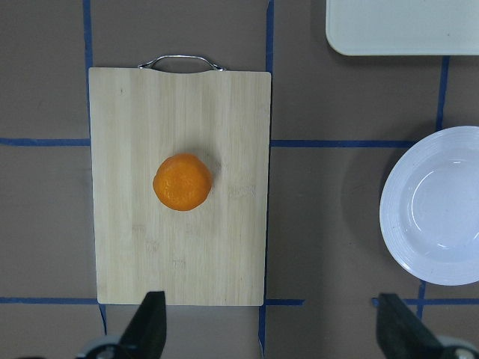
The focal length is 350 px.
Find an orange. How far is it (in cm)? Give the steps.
Position in the image: (183, 182)
Endpoints: (162, 203), (202, 162)
Span in the image = √((202 − 162)² + (203 − 162)²) = 57 px
Real span ≈ 7.2 cm
Distance = focal length × real span / span in the image = 350 × 7.2 / 57 = 44.2 cm
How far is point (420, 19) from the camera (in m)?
0.460
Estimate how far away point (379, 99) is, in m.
0.480
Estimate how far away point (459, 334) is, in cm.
54.1
